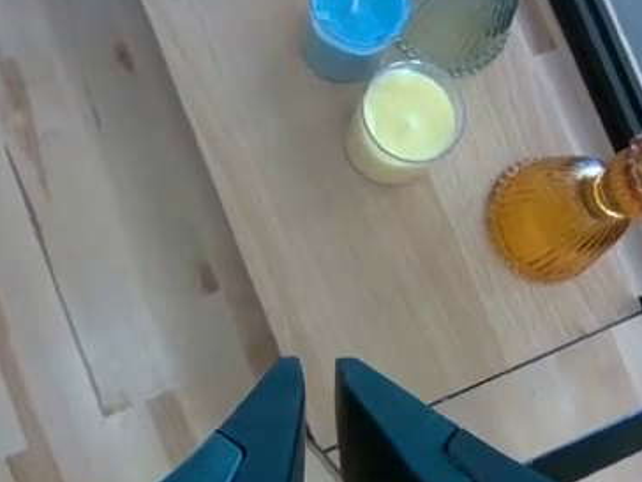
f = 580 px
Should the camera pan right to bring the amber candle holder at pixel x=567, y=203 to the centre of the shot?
Yes.
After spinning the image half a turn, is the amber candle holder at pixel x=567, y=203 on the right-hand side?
No.
